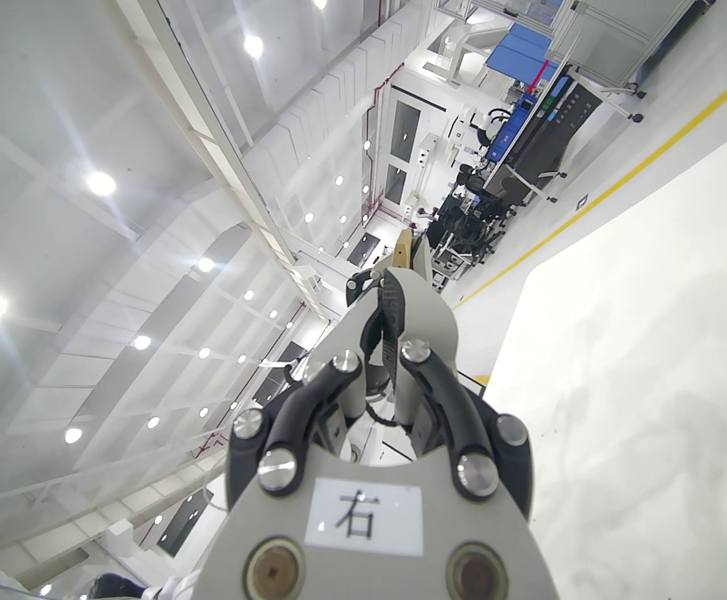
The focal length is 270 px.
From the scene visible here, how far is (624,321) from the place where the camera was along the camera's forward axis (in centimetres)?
30.2

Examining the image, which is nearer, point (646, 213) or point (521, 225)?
point (646, 213)

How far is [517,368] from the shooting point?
1.542ft

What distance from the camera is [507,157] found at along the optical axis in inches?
117.58

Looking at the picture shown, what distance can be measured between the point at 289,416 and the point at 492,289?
3544 millimetres

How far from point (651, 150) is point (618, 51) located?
1164 millimetres

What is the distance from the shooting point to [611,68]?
2090 millimetres

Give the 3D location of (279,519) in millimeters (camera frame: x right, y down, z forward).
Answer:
(-17, 45, 49)

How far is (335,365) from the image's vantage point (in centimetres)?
8.4

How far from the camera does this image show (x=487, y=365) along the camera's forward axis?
7.742ft

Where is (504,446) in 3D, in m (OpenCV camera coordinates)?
(0.034, 0.040, 0.065)

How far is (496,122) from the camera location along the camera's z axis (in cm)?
341.7

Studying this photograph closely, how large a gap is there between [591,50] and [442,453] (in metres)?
3.393

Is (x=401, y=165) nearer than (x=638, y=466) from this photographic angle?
No

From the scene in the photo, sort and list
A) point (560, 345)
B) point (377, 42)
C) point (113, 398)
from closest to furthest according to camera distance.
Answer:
point (560, 345) → point (113, 398) → point (377, 42)

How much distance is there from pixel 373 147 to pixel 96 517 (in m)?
8.235

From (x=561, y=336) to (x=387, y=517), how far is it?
461 mm

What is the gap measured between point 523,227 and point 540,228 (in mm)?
574

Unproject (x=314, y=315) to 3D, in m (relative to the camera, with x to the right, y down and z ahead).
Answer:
(-1.259, 0.759, 6.845)

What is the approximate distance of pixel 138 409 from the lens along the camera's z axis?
3.750 m

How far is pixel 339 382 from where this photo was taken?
3.14 inches

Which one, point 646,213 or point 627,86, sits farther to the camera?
point 627,86

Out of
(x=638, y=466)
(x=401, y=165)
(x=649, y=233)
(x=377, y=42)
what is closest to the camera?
(x=638, y=466)
